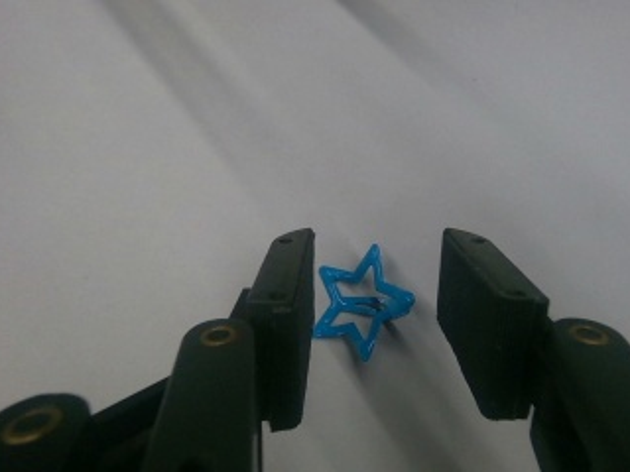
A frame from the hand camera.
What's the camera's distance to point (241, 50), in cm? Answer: 16.1
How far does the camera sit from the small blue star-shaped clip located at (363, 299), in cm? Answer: 12.2
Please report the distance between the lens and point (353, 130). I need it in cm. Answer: 14.3
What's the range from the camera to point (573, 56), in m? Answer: 0.143
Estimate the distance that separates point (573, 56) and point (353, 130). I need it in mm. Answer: 81
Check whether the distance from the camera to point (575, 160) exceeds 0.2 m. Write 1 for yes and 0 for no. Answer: 0
